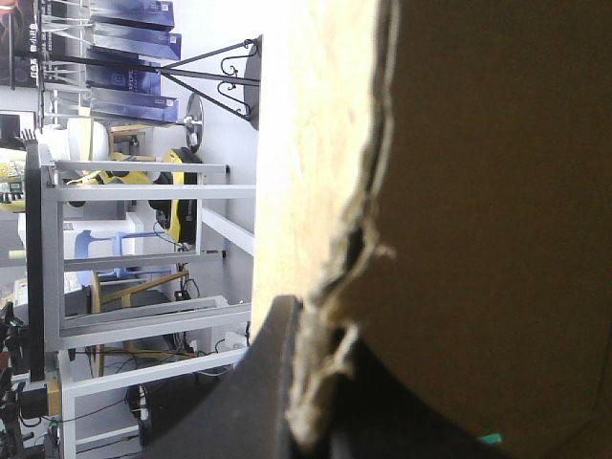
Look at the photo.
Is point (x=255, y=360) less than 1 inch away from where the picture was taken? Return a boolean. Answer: false
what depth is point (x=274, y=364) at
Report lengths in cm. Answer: about 8.4 centimeters
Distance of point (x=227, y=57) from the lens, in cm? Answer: about 267.8 centimeters
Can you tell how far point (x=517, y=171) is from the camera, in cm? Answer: about 9.8 centimeters
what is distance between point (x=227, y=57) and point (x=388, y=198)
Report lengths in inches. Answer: about 108.5 inches
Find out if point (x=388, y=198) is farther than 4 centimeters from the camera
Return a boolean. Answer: true
